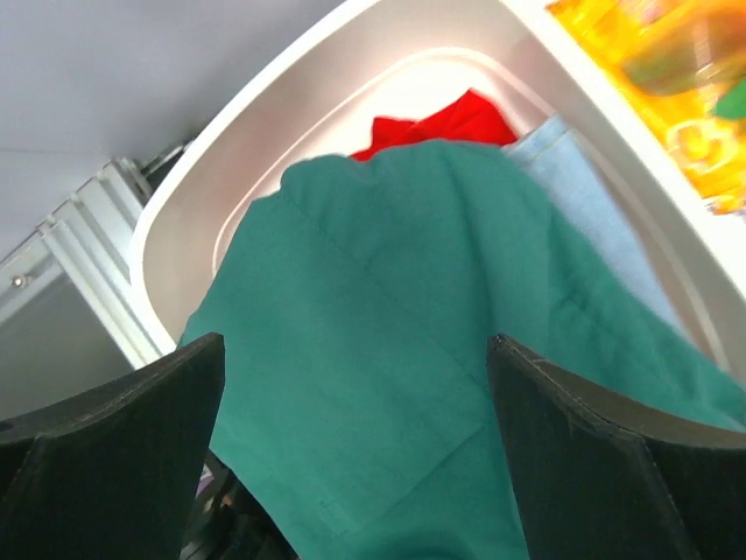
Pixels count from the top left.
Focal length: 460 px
[request] left or right: which way does the teal garment at <366, 282> go to reach the pale blue cloth at <550, 154>?
[reply] Right
[request] Looking at the picture, is the teal garment at <366, 282> down or up from the red cloth at <470, 119>? Just say which.
[reply] Down
[request] How should the pale blue cloth at <550, 154> be displaced, using the camera's left/right, up/down and forward/back directions, so that it sits where the red cloth at <470, 119> is? Give it in cm.
[reply] 3.3 cm left, then 3.4 cm up, then 4.4 cm forward
